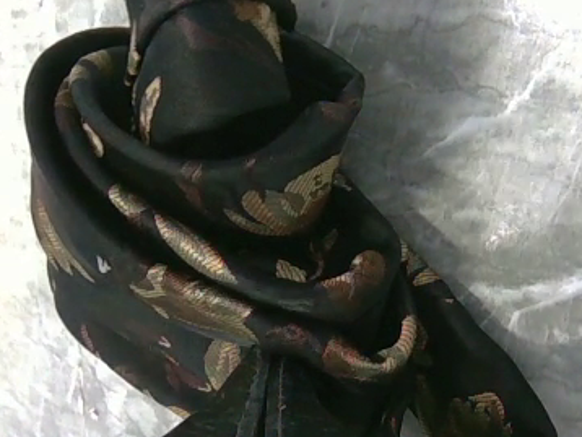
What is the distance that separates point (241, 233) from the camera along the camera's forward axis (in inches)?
4.72

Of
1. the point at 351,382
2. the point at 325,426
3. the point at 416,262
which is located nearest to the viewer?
the point at 325,426

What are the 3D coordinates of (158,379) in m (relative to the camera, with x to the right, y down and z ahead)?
(-0.033, 0.039, 0.154)

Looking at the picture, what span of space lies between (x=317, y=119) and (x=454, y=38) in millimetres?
33

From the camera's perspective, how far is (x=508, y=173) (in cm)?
12.2

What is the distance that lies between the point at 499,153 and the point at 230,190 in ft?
0.170

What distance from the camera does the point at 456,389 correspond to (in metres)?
0.123

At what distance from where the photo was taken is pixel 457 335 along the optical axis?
4.96 inches

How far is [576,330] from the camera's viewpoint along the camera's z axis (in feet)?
0.388

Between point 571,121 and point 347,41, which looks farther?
point 347,41

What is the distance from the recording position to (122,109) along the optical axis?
0.133 meters

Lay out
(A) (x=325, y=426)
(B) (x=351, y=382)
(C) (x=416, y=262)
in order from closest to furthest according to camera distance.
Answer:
(A) (x=325, y=426) < (B) (x=351, y=382) < (C) (x=416, y=262)

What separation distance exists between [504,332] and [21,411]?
0.292 metres

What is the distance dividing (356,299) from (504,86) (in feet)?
0.155

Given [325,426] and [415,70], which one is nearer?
[325,426]

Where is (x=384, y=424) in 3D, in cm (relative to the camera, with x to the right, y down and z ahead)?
(1.8, 4.1, 12.3)

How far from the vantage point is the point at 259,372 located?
120 mm

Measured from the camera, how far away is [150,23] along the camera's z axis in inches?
4.53

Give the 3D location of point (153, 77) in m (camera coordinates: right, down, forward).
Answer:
(-0.024, -0.025, 0.116)

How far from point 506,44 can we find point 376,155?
3.6cm

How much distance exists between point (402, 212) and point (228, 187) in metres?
0.046

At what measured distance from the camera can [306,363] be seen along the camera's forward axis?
0.118 m
